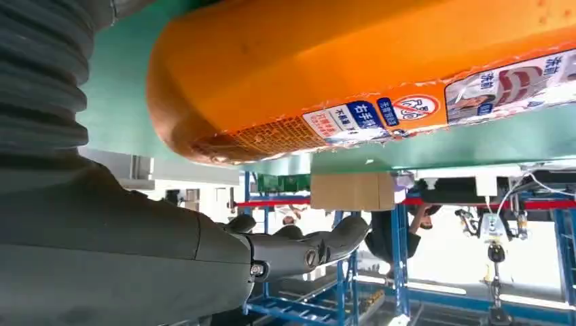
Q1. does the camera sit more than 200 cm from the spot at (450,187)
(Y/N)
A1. N

